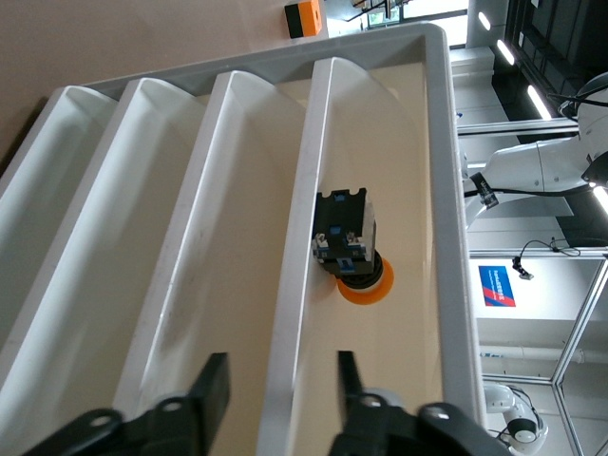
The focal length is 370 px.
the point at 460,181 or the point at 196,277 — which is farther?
the point at 196,277

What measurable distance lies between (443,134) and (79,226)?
0.656 ft

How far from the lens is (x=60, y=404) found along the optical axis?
0.610ft

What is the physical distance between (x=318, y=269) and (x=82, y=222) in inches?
5.44

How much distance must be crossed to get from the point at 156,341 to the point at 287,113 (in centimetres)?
16.1

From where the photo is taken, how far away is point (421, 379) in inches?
9.71

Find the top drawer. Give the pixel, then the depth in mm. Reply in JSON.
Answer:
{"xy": [305, 218], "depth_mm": 172}

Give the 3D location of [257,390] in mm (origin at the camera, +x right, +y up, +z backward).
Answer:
(-27, -86, -199)

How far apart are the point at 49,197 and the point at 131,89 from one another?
94mm

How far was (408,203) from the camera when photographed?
0.827ft

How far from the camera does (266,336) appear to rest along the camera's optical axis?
0.215 meters

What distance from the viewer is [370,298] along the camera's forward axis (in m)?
0.214

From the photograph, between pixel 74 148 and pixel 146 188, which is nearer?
pixel 146 188

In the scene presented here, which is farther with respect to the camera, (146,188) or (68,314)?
(146,188)

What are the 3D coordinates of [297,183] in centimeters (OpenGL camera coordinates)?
(-0.5, 2.4, -18.2)

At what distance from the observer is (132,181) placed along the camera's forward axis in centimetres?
23.9

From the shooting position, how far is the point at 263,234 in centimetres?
23.4

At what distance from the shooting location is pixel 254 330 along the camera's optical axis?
8.31 inches

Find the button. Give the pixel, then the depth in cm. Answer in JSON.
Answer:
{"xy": [349, 252], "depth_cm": 17.8}
